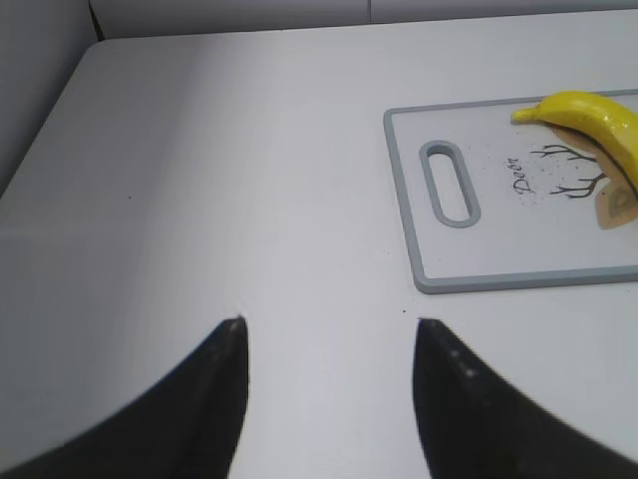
Give the depth of the surface at (x=398, y=290) relative to the camera. (in centimeters) A rough figure will do. Reply in plain English.
In this image, the depth of the surface at (x=398, y=290) is roughly 39 cm.
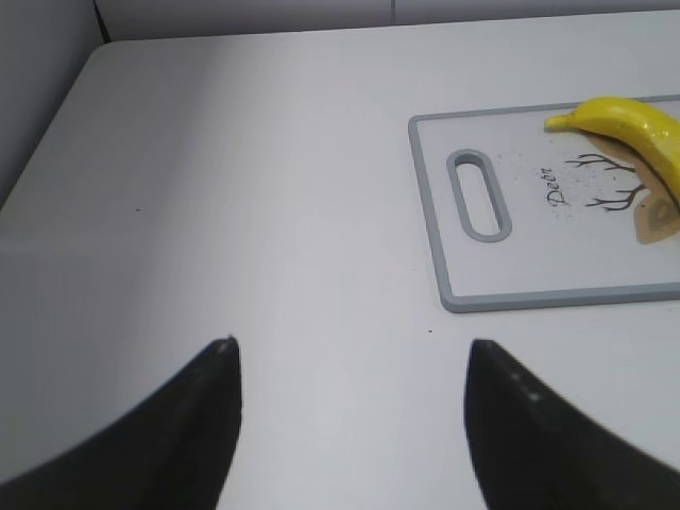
Give the depth of the surface at (x=45, y=322) relative to the camera. (in centimeters) A rough figure will do. Reply in plain English.
In this image, the depth of the surface at (x=45, y=322) is roughly 41 cm.
